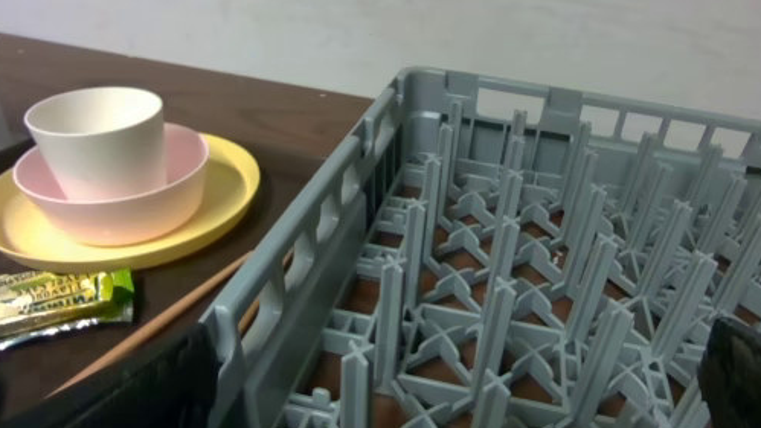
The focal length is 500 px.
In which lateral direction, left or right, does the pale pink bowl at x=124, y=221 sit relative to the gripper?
left
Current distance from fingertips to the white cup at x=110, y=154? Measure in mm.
303 mm
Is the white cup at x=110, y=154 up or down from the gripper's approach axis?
down
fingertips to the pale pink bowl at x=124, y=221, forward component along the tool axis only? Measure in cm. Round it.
21 cm
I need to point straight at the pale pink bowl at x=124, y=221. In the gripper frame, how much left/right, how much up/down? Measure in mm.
left 216 mm / down 86 mm
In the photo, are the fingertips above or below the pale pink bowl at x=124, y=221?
below
